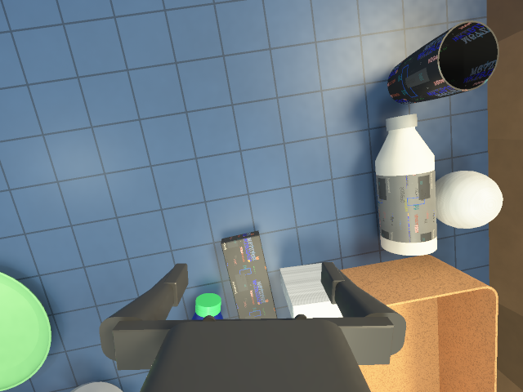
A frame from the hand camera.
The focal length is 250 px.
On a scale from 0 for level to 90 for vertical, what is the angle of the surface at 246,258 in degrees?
0°
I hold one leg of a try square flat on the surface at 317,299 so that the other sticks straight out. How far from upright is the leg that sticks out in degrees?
88°
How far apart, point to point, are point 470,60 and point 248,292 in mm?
340 mm
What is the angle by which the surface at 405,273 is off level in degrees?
90°
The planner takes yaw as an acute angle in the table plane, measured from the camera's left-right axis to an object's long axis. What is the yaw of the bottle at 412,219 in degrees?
81°
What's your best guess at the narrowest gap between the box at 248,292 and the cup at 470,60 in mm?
226 mm
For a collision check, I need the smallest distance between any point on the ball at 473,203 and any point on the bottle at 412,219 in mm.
4 mm
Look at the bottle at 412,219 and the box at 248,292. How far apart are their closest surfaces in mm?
143 mm
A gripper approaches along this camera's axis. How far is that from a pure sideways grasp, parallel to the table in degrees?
80°
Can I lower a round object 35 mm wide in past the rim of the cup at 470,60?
yep
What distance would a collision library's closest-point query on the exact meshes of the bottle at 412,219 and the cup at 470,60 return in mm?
15 mm
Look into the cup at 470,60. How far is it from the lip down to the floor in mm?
81 mm
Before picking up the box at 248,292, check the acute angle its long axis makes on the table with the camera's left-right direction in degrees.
78°
